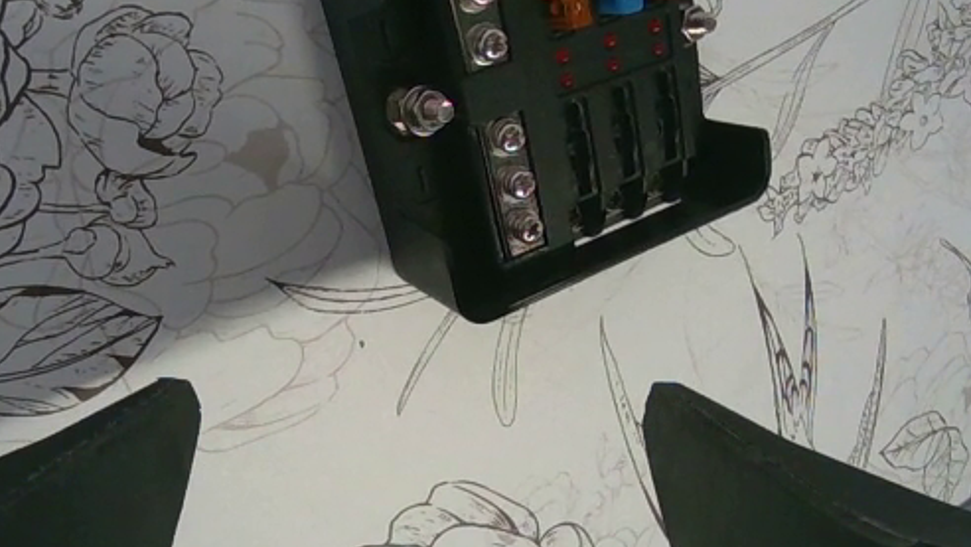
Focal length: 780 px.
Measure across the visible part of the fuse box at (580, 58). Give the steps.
Actual size ≈ 8.5 cm
Edge pixels: (353, 115), (713, 25)
Size in the image = √((713 - 353)² + (115 - 25)²) = 371 px
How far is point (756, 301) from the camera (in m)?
0.24
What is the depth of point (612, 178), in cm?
17.4
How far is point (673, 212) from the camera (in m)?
0.18
